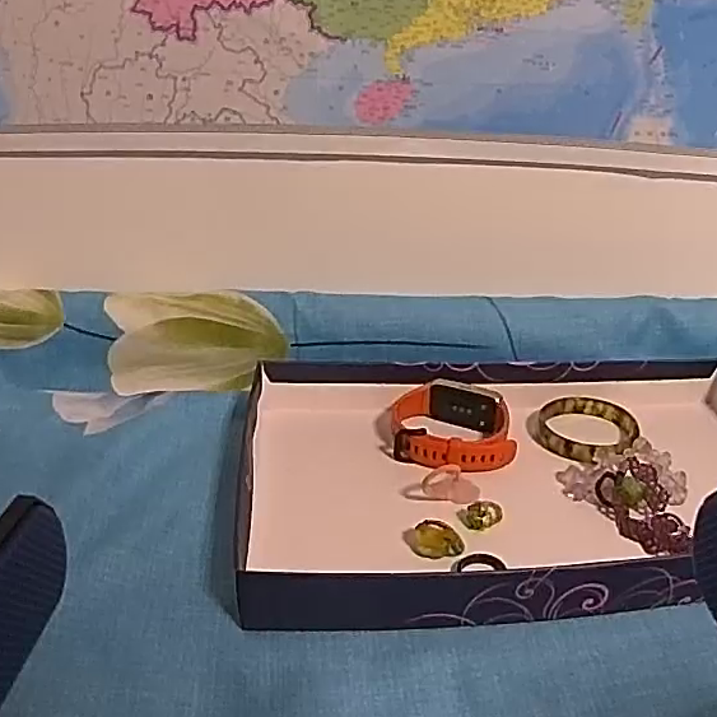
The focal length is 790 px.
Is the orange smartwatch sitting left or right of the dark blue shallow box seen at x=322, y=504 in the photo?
right
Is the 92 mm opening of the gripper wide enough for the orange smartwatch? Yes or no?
Yes.
